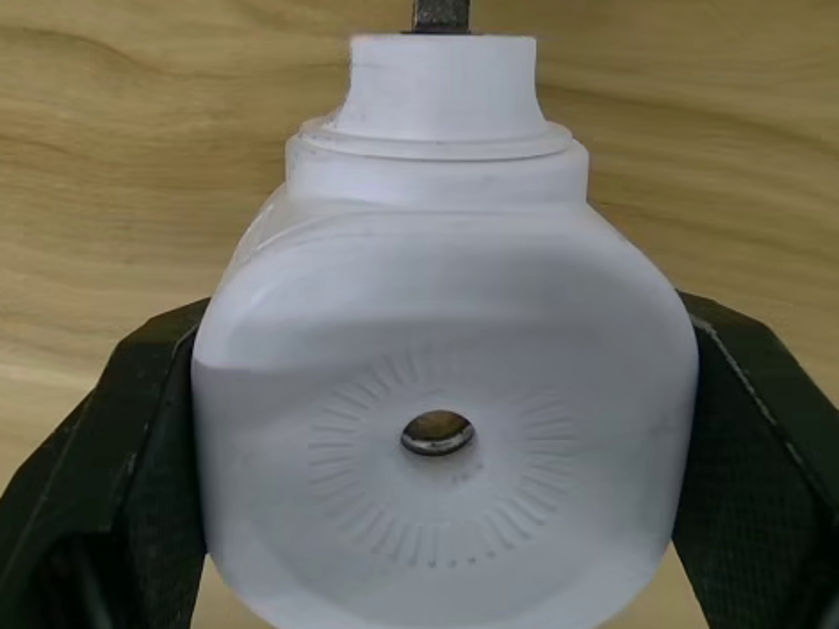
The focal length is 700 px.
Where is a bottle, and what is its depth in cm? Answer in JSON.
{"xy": [446, 369], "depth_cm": 7.4}
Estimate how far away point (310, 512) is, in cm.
7.8
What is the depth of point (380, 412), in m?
0.076
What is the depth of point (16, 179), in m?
0.150
